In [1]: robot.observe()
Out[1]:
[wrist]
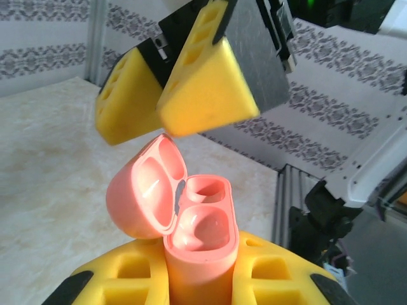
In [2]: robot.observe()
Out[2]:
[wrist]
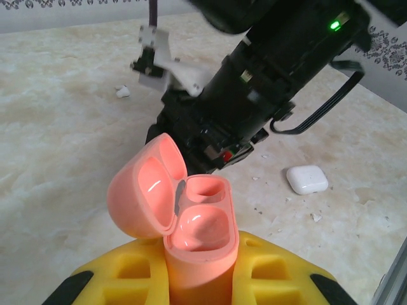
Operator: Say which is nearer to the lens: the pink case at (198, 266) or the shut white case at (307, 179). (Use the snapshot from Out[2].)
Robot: The pink case
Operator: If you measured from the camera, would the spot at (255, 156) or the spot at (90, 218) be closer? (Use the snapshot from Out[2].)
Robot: The spot at (90, 218)
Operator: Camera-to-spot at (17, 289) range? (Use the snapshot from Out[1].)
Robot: Approx. 304 millimetres
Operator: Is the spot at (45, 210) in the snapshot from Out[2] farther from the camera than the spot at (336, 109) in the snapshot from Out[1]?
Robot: Nope
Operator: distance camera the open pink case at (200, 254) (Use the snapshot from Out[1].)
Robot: Approx. 65 millimetres
